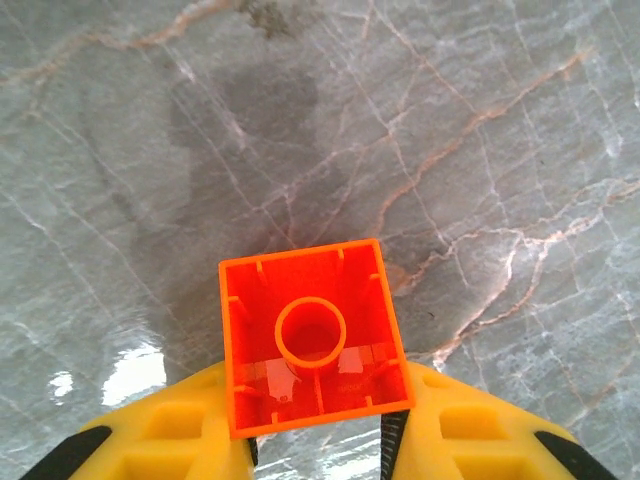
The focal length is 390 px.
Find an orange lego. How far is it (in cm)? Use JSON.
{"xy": [301, 344], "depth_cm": 8.8}
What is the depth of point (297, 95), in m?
0.082
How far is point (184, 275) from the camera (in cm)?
8.8
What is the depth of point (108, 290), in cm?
8.6
